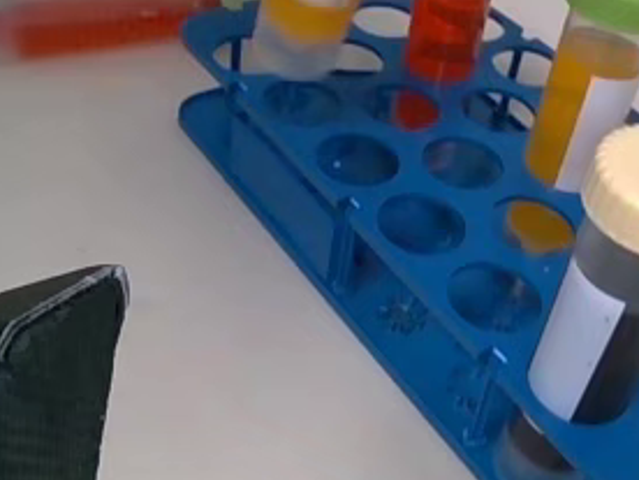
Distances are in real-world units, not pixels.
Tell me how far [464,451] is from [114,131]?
19.0 centimetres

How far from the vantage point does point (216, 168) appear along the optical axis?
35.5 cm

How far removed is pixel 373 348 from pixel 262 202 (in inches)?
2.89

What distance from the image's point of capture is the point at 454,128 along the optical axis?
0.320m

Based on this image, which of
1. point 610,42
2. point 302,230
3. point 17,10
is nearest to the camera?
point 610,42

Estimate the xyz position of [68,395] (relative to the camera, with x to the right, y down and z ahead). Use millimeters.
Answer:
(-23, 14, 84)

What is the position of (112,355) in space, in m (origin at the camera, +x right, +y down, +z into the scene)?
(-0.022, 0.012, 0.098)

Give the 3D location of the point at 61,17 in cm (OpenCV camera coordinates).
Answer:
(-10.7, -9.3, 38.5)

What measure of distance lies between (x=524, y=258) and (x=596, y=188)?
0.082m

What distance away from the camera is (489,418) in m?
0.266

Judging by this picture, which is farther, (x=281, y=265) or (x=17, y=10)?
(x=17, y=10)

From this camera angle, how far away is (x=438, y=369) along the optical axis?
29.1 centimetres

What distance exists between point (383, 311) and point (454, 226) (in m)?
0.038

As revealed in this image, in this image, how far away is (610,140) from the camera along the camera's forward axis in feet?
0.649

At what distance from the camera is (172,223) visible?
333 mm

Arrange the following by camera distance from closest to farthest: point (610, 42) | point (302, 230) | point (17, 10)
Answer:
point (610, 42) < point (302, 230) < point (17, 10)

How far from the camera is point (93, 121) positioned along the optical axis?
0.369 metres

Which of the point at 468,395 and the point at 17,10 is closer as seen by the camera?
the point at 468,395

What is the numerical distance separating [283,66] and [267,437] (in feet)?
0.400

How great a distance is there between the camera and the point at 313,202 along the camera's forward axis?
30.2cm

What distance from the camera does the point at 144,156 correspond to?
1.172 ft

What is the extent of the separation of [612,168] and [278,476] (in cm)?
13.2
